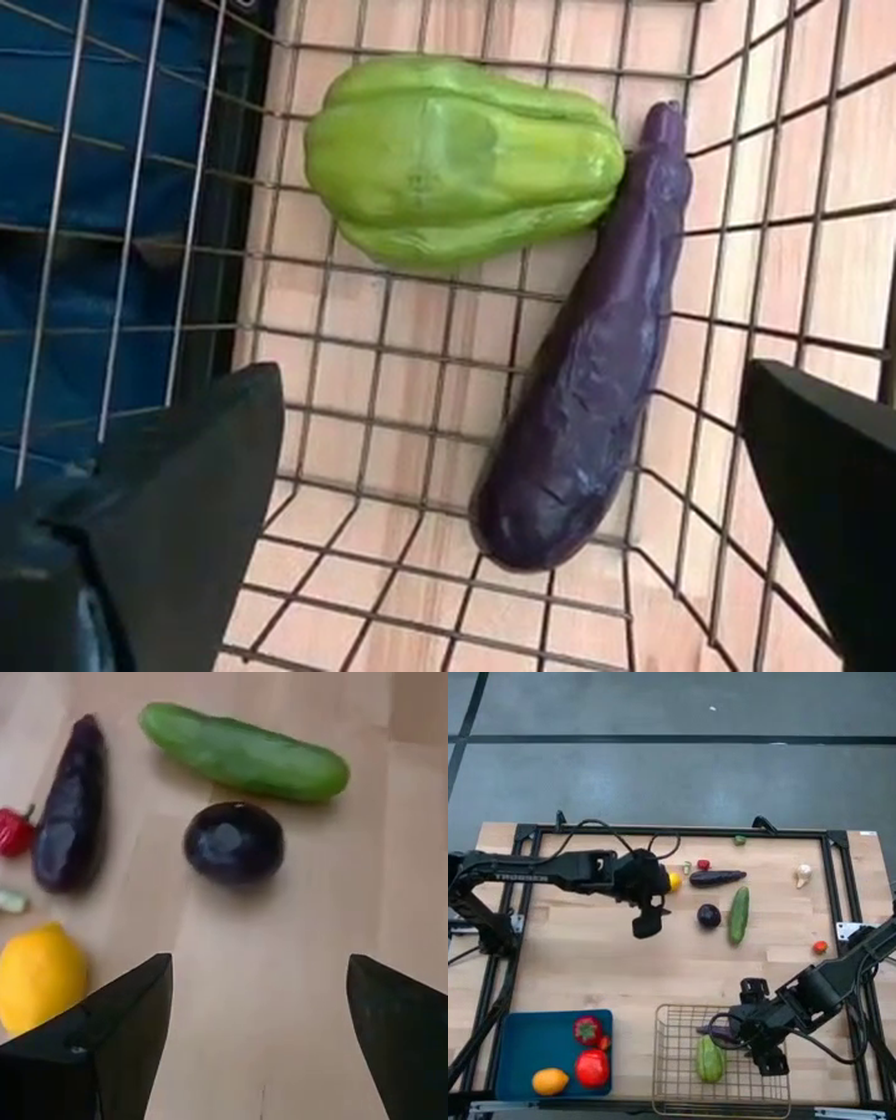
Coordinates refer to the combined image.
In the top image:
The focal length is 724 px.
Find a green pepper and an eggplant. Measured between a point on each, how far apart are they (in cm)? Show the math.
Green pepper: at (457, 163), depth: about 22.0 cm
Eggplant: at (591, 381), depth: about 22.7 cm
Gap across the image: about 8.0 cm
Depth gap = 22.7 - 22.0 = 0.7 cm
Total distance = sqrt(gap across the image^2 + depth gap^2) = sqrt(8.0^2 + 0.7^2) = 8.0 cm
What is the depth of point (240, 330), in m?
0.293
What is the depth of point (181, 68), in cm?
27.1
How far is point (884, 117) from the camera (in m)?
0.248
